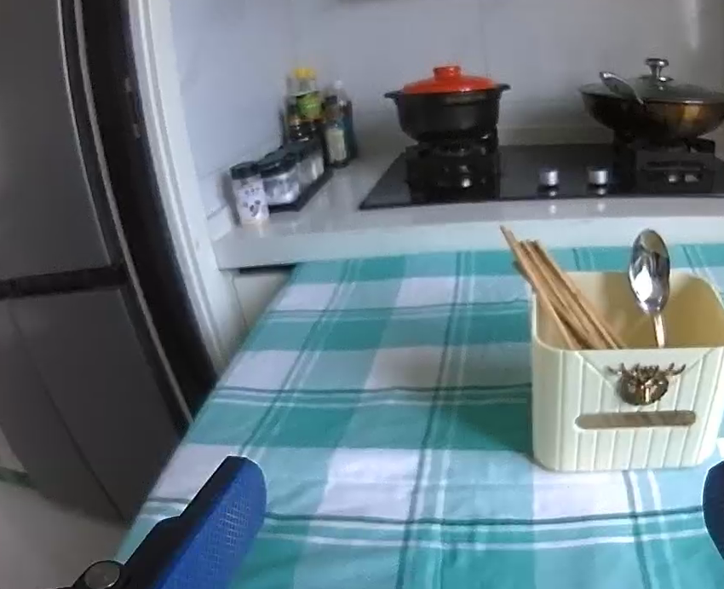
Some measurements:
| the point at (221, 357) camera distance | 37.1 in |
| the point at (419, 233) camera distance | 32.1 in |
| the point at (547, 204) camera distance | 32.2 in |
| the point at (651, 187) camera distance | 32.2 in |
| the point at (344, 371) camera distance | 23.6 in |
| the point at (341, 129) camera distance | 49.1 in |
